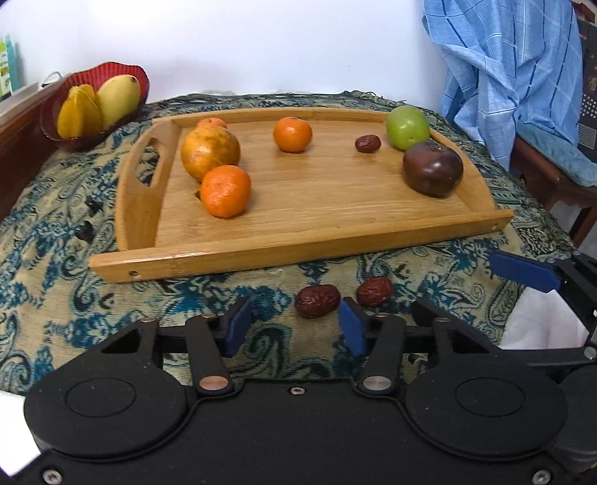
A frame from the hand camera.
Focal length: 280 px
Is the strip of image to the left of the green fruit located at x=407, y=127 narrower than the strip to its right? no
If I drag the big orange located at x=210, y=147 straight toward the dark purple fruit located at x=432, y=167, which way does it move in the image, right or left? right
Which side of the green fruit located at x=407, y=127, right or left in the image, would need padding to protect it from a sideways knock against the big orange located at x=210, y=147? left
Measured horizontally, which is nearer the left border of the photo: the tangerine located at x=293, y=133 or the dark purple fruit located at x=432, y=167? the tangerine
